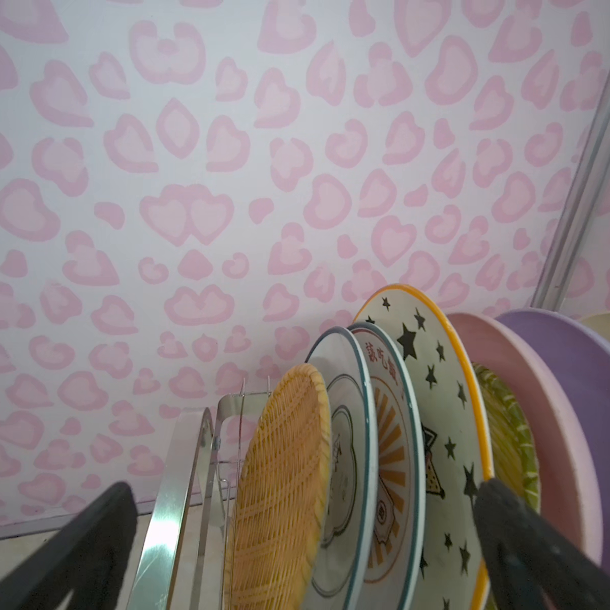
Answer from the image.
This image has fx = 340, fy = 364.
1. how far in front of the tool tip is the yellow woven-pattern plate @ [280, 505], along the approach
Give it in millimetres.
95 mm
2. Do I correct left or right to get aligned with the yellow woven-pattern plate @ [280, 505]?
left
